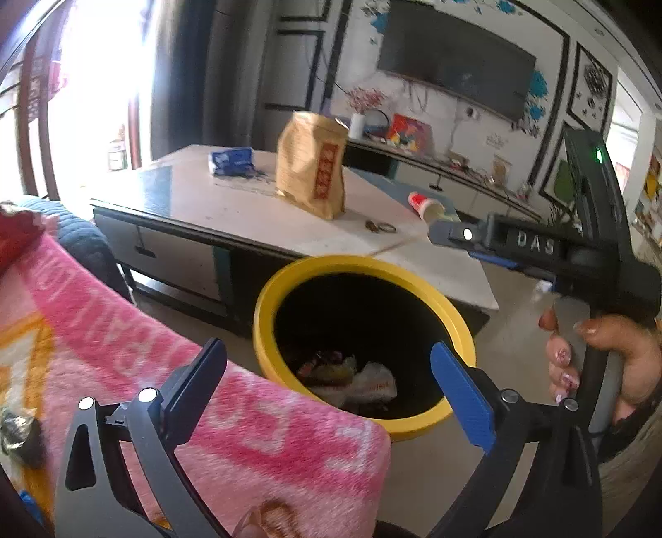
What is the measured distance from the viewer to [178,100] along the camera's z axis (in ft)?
3.85

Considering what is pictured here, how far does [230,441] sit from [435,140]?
222.6 cm

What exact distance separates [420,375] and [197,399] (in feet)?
1.19

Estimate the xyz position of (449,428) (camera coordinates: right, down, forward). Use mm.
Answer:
(402, 524, 667)

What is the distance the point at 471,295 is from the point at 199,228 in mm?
644

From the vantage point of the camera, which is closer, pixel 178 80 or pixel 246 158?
pixel 246 158

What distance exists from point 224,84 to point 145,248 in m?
1.65

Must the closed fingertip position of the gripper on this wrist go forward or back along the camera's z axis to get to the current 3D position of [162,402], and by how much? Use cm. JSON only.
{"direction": "back", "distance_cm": 7.0}

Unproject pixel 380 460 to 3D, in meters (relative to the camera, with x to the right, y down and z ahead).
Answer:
(0.034, 0.127, 0.135)

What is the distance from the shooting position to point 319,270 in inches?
14.24

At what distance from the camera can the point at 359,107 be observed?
1694 mm

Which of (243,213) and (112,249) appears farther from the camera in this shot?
(112,249)

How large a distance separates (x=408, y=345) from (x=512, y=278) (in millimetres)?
1691

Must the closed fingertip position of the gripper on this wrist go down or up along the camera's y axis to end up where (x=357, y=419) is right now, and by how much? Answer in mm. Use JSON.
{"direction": "down", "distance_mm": 70}

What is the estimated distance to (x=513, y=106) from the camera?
51.64 inches

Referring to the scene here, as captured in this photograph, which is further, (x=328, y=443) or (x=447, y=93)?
(x=447, y=93)

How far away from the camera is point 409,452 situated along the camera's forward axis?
0.60m

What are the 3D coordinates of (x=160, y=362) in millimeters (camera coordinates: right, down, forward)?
(-128, 68, 154)

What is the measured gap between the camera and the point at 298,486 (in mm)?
112

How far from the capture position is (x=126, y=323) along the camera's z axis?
0.17 m

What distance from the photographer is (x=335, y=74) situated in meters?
1.62

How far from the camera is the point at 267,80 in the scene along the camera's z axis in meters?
1.69

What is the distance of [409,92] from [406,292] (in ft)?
6.40

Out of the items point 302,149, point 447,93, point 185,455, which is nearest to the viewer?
point 185,455

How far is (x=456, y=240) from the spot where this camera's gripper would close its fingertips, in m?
0.11

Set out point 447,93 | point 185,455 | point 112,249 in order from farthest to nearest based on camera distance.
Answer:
point 447,93, point 112,249, point 185,455

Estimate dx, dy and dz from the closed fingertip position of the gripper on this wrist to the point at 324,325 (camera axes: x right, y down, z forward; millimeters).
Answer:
(-8, 57, 300)
